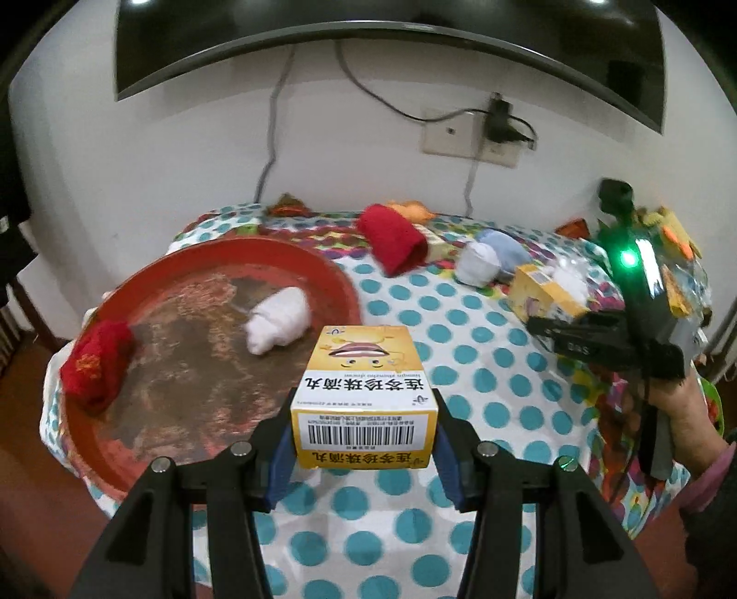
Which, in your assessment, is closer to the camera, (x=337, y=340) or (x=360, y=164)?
(x=337, y=340)

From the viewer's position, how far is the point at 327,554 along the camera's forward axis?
5.05 inches

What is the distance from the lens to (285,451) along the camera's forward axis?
0.279 feet

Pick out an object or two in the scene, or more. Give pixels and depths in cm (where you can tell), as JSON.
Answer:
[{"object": "small yellow medicine box", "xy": [364, 396], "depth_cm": 9.9}, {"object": "red sock", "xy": [97, 364]}, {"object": "white rolled sock", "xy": [279, 318], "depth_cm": 23.9}, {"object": "red round tray", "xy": [115, 300]}]

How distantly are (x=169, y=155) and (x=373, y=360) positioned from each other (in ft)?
1.897

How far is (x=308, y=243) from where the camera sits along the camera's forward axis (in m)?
0.393

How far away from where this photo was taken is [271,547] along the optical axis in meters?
0.128

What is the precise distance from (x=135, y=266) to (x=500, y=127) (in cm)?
87.1

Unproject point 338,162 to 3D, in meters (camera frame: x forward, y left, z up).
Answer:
(0.423, 0.042, 0.260)

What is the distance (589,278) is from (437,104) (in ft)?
1.220

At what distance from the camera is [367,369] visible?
0.116 m

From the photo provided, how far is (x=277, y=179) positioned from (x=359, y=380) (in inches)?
17.94

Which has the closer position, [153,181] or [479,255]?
[479,255]

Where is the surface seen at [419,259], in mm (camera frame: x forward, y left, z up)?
(342, -70, 72)

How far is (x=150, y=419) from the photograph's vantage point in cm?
18.4

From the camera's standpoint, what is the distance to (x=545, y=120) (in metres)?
0.322

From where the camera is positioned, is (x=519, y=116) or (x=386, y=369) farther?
(x=519, y=116)

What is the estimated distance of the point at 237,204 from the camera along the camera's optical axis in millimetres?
460
